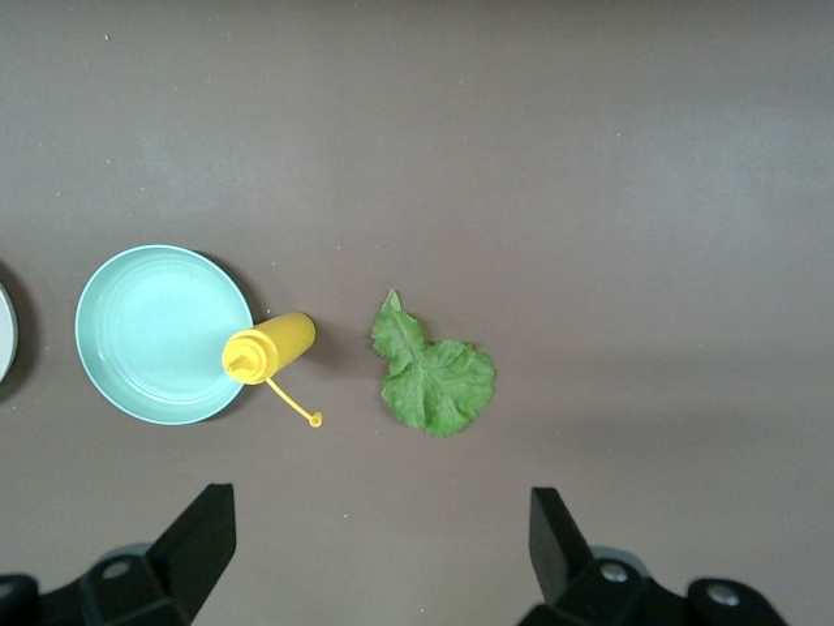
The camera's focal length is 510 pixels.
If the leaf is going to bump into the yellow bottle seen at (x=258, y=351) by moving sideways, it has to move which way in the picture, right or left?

left

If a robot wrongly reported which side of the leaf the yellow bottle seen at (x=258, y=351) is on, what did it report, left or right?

right

